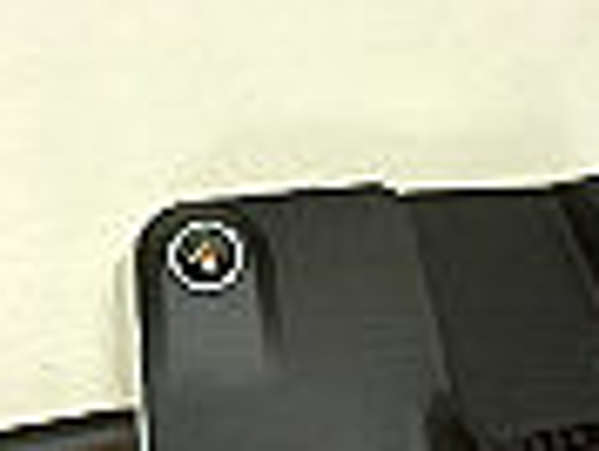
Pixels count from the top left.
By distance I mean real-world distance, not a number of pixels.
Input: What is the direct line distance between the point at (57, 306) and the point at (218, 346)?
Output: Roughly 13.5 inches.
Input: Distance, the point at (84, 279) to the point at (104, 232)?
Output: Looks like 2.4 inches.
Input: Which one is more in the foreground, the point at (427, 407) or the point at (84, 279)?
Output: The closer one is the point at (427, 407).
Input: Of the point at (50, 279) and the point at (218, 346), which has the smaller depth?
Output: I'd say the point at (218, 346).
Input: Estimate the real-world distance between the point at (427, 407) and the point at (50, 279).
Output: approx 18.9 inches
